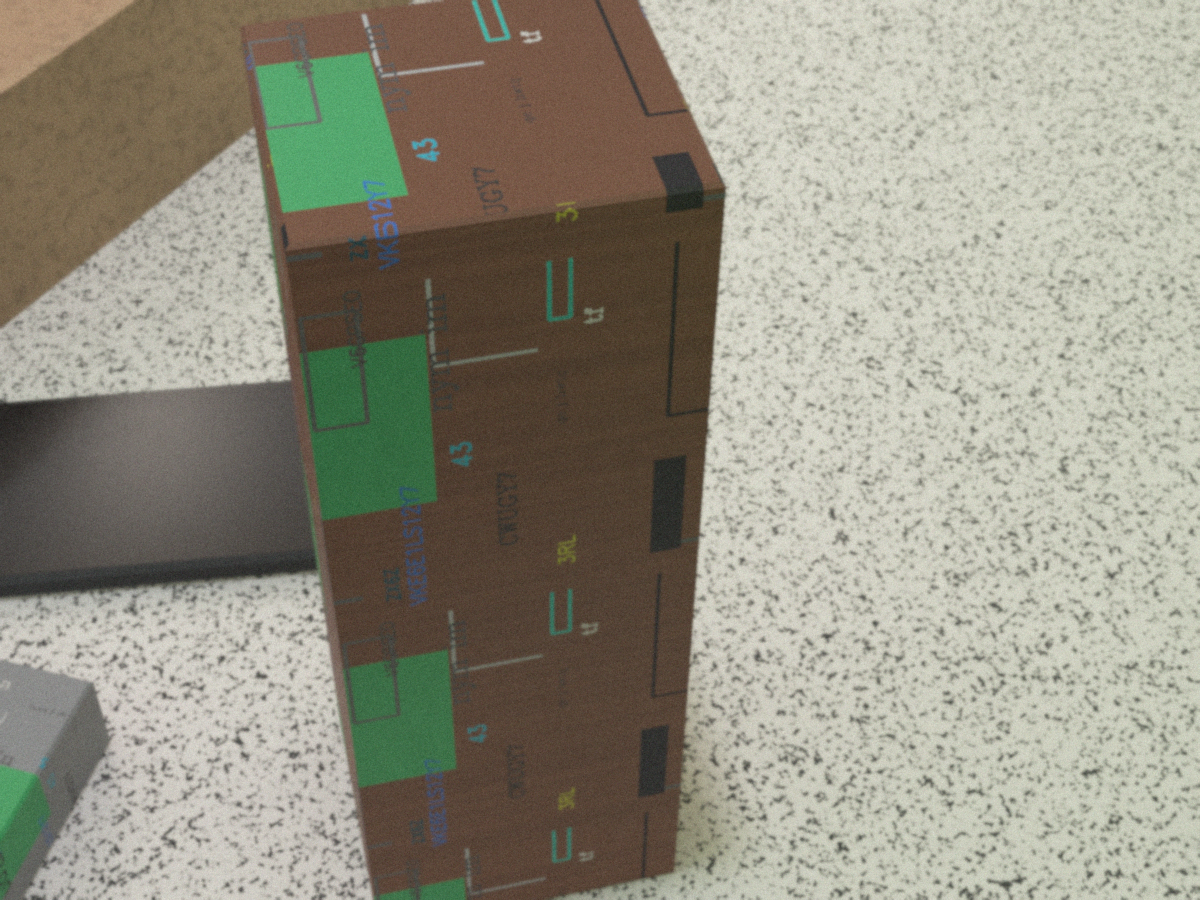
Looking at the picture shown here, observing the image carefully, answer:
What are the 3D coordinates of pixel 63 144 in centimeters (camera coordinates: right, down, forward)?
(-16.5, -9.4, 58.6)

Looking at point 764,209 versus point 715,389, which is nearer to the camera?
point 715,389

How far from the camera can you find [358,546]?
352 millimetres

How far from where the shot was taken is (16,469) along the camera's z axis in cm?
54.2

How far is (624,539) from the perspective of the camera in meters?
0.369

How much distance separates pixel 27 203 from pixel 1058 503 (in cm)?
32.1

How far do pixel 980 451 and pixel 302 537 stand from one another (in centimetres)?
19.9

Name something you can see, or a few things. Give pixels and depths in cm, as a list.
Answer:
- box [497, 422]: 33.7 cm

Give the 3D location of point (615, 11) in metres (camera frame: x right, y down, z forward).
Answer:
(0.003, -0.079, 0.345)

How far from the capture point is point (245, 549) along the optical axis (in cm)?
52.2

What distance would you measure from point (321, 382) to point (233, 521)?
21.8 cm

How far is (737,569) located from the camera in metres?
0.530

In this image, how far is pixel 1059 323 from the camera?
23.72 inches

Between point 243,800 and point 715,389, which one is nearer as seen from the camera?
point 243,800

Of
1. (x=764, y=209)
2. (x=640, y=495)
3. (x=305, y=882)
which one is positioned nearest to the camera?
(x=640, y=495)

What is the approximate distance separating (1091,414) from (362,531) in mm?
296

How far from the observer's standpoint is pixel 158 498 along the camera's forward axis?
53.4 centimetres

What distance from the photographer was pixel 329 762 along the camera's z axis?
484 mm
